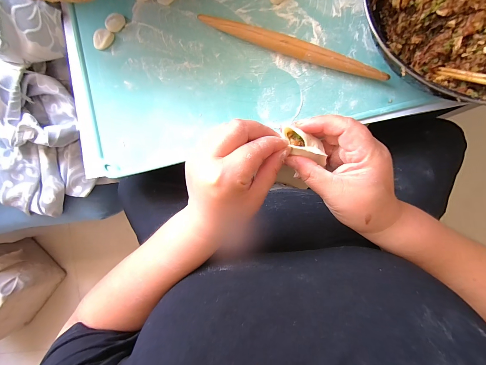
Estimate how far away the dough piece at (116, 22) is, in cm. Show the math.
Edges: (104, 22), (126, 22)
True size ≈ 4.0 cm
Size in pixels = 126 - 104 = 22 px
Focal length ≈ 220 px
Distance from the camera = focal length · true size / size in pixels = 220 · 4.0 / 22 = 40.0 cm
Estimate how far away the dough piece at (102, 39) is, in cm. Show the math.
Edges: (101, 28), (101, 50)
True size ≈ 4.2 cm
Size in pixels = 50 - 28 = 22 px
Distance from the camera = focal length · true size / size in pixels = 220 · 4.2 / 22 = 42.0 cm
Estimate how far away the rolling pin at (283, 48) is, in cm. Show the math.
Edges: (197, 16), (388, 80)
True size ≈ 33.3 cm
Size in pixels = √((388 - 197)² + (80 - 16)²) = 201 px
Distance from the camera = focal length · true size / size in pixels = 220 · 33.3 / 201 = 36.4 cm
